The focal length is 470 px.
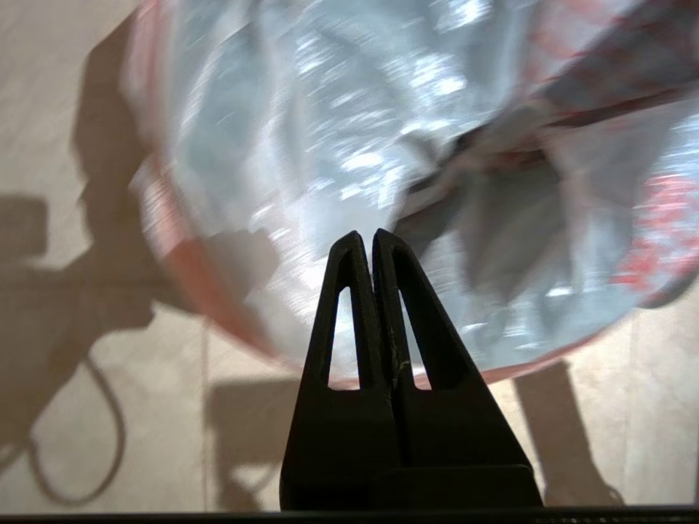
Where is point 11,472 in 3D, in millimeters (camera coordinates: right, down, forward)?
(-289, 180, 382)

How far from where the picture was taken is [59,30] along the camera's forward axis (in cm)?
37.9

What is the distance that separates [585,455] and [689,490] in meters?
0.221

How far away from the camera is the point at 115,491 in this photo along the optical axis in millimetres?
417

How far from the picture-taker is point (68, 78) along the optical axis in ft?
1.257

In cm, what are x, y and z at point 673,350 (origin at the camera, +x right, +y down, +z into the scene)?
(47.0, 12.9, 70.7)

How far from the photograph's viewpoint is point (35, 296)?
38.1cm

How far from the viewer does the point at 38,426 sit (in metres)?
0.389

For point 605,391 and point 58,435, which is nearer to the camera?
point 58,435

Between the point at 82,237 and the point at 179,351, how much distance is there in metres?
0.132

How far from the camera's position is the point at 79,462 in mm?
404

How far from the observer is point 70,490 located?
0.402 metres

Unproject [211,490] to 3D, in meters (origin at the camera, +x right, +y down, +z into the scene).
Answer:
(-0.137, 0.224, 0.453)

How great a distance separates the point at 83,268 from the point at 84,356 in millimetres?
77

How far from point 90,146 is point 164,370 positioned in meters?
0.208

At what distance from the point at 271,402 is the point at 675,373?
605 mm

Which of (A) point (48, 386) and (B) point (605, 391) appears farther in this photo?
(B) point (605, 391)

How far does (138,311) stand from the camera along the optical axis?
16.30 inches

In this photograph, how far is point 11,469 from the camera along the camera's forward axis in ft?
1.254

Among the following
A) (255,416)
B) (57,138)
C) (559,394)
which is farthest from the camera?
(559,394)

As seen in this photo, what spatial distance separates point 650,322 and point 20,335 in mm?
767

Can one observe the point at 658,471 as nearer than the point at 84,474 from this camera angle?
No

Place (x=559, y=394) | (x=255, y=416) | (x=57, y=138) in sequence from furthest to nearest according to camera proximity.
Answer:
(x=559, y=394) → (x=255, y=416) → (x=57, y=138)
